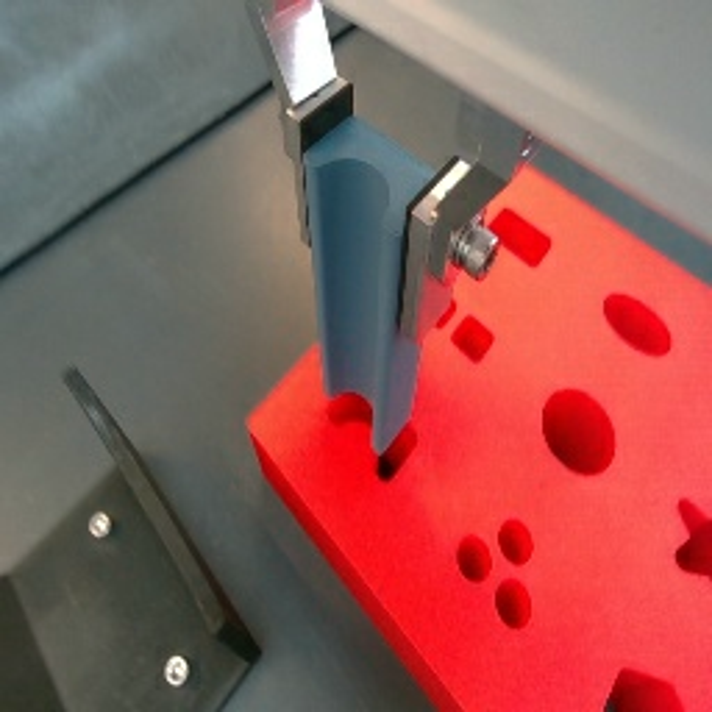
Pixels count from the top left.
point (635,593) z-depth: 180 mm
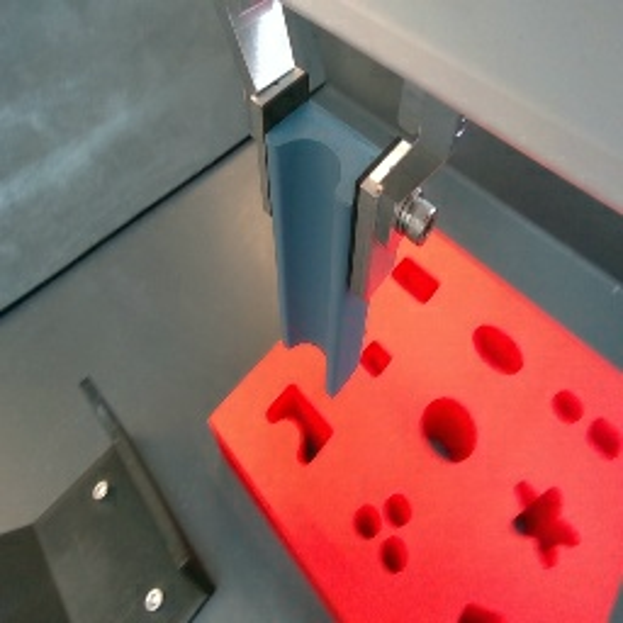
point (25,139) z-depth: 375 mm
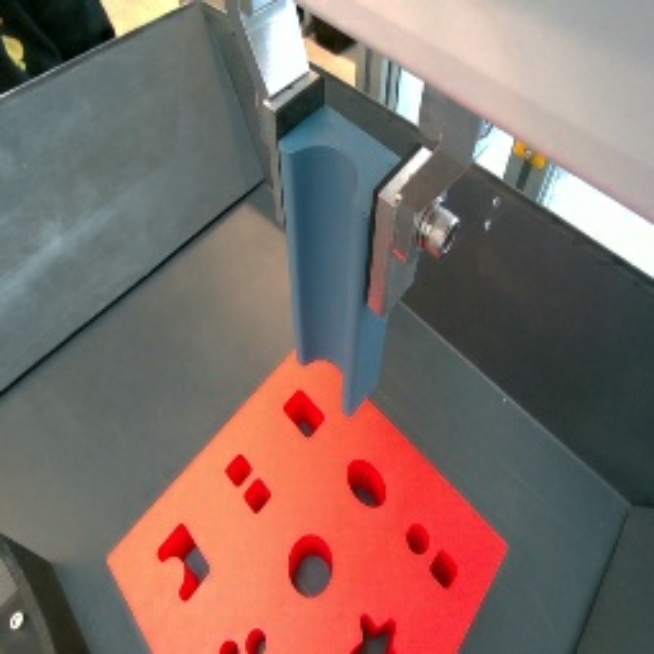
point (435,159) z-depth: 109 mm
